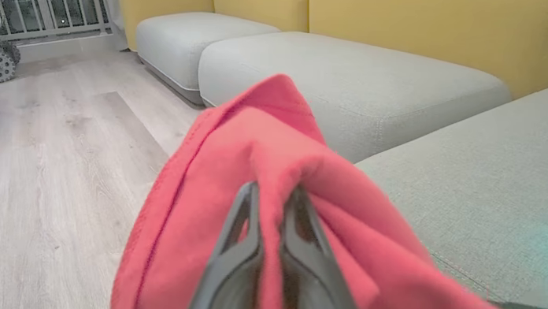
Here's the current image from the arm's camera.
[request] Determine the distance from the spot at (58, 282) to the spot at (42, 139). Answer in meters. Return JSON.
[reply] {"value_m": 1.042}
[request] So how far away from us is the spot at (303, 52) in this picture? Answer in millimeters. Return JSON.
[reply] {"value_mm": 1367}
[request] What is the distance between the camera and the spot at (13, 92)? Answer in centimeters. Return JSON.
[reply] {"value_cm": 249.2}
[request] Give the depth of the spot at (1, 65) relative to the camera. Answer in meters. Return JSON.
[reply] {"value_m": 2.760}
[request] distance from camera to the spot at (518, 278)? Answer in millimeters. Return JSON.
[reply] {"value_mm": 416}
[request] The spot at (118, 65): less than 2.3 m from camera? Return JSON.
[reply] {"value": false}
